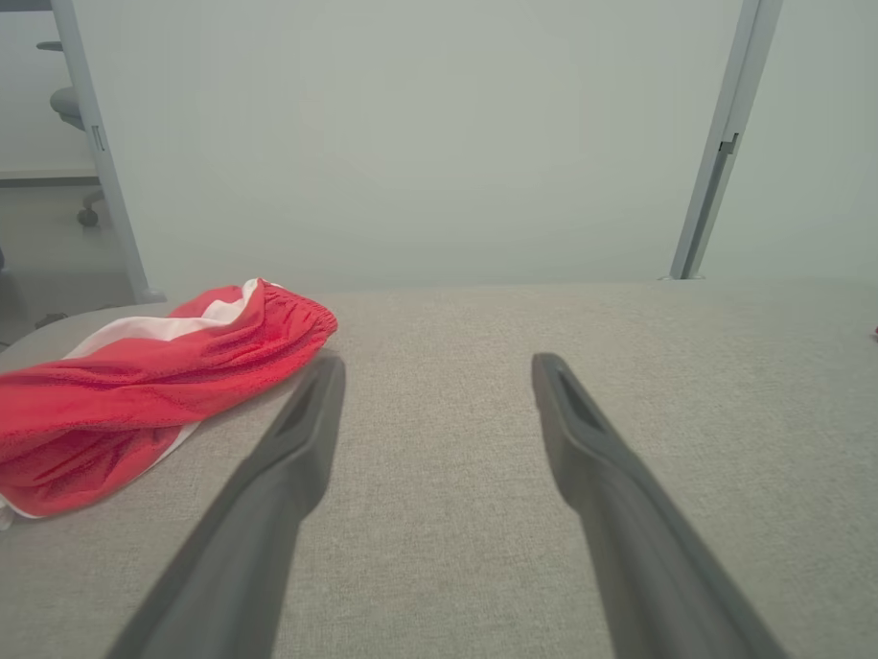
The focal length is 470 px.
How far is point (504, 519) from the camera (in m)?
0.262
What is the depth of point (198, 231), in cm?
77.4
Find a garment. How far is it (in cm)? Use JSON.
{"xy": [52, 432], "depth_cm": 23.8}
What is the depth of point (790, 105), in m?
0.780
